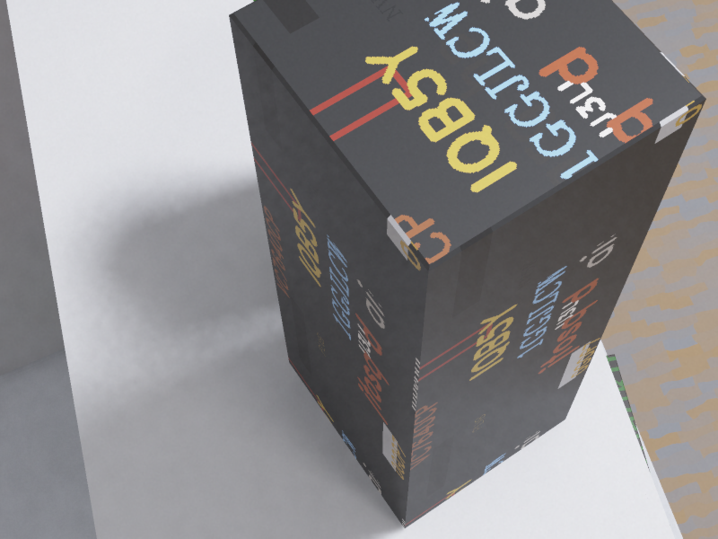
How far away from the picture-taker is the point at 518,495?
0.405 meters

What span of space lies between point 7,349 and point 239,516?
16.52 inches

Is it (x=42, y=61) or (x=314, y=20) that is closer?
(x=314, y=20)

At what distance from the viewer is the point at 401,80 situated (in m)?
0.241

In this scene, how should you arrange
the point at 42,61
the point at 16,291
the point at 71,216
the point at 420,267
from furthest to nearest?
the point at 16,291 → the point at 42,61 → the point at 71,216 → the point at 420,267

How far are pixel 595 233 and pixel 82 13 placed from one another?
298mm

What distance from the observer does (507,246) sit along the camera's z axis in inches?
9.37

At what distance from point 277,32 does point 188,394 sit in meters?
0.203

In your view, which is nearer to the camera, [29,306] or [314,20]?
[314,20]

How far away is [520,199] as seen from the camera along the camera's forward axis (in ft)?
0.750

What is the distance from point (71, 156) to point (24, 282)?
27.3cm

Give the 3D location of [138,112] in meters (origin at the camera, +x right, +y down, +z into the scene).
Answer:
(-0.086, -0.061, 0.473)

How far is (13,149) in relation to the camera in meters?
0.606

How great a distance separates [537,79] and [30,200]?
1.513 feet

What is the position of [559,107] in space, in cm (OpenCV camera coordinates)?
(3.9, -3.2, 23.7)

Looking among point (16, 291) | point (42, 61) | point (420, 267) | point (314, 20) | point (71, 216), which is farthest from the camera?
point (16, 291)

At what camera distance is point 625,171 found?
0.244 metres

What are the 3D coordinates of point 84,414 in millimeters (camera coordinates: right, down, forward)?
(-95, 50, 419)

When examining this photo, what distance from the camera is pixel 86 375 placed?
42.5 centimetres

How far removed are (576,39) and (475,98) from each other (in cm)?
2.5

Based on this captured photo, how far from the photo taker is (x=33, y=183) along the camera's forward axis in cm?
63.8

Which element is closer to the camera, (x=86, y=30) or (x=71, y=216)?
(x=71, y=216)

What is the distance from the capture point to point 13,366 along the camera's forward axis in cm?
80.1
